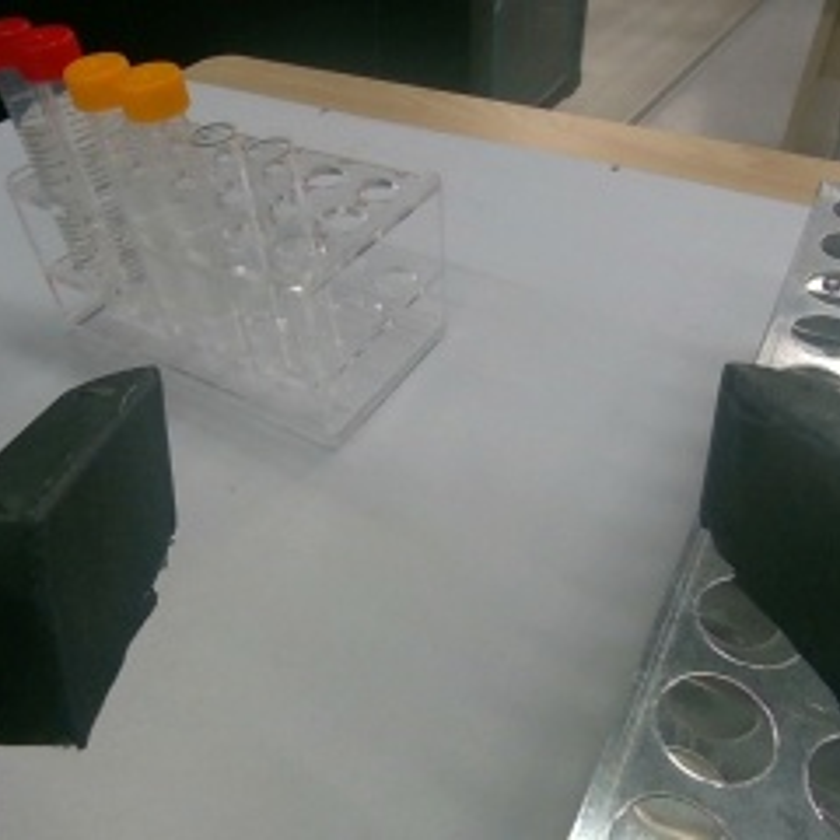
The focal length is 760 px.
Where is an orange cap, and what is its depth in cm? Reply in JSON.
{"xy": [152, 89], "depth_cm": 22.7}
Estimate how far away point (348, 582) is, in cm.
23.9
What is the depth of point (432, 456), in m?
0.28
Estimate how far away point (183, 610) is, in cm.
23.7
